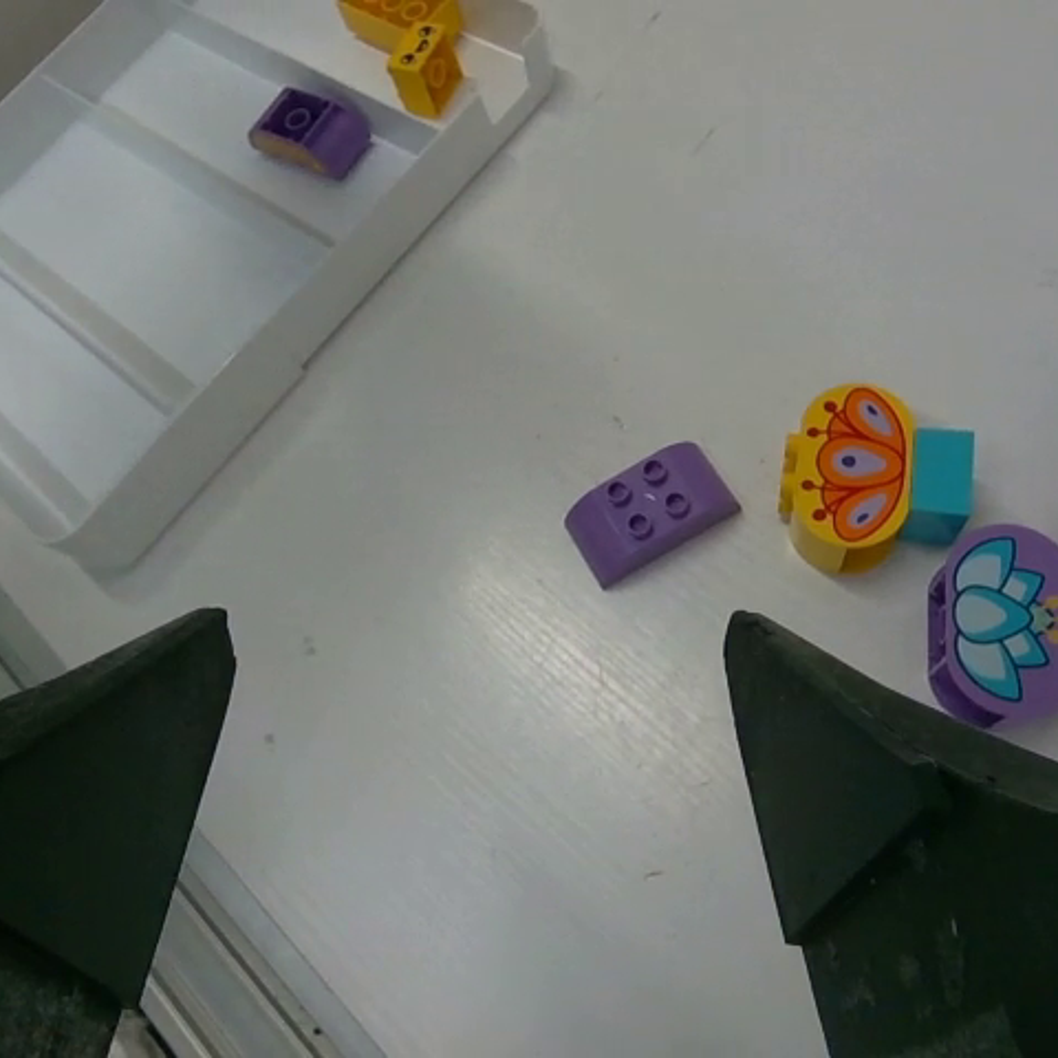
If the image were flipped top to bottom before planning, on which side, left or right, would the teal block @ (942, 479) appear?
Right.
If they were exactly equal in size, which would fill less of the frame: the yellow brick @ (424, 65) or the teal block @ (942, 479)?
The yellow brick.
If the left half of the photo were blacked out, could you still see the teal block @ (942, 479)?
Yes.
